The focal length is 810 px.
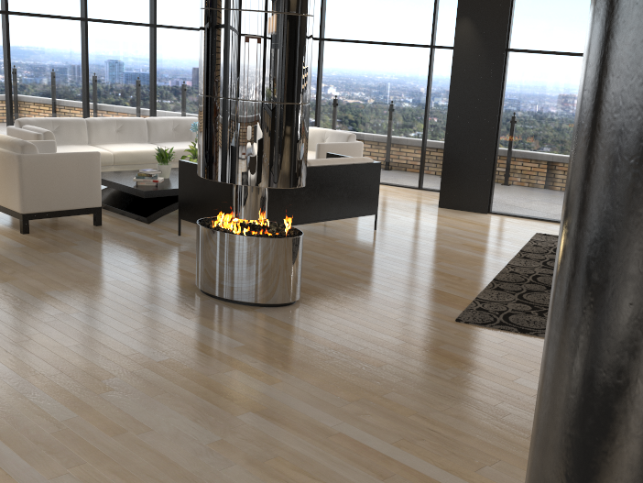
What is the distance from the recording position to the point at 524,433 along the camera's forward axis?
4.14m

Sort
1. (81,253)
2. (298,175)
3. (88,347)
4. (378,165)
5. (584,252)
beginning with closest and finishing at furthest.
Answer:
(584,252) → (88,347) → (298,175) → (81,253) → (378,165)

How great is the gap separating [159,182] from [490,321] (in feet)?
14.1

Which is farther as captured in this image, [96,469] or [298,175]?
[298,175]

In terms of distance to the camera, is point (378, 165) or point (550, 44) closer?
point (378, 165)

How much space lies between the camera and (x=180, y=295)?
617 cm

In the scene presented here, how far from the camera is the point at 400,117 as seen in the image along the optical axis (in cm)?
1189

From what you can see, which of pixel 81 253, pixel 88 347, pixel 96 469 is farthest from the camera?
pixel 81 253

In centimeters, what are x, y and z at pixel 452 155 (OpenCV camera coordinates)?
(168, -110, 1033)

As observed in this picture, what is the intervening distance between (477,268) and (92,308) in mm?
3537

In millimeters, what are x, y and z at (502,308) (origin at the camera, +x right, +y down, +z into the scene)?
(1412, 522, 6227)

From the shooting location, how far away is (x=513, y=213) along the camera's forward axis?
33.6ft

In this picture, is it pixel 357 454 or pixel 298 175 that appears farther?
pixel 298 175

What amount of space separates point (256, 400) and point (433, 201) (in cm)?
704

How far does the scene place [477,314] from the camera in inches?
238

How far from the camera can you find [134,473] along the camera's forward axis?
3.57 m

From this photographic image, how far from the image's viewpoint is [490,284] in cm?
690

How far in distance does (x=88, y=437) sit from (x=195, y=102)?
8.46 metres

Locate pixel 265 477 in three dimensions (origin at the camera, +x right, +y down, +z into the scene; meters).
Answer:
(-0.25, 1.05, 3.58)

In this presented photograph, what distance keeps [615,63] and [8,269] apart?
6.32 metres

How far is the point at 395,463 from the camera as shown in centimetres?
376

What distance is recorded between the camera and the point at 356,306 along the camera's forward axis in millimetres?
6138

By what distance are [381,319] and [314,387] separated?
138 cm
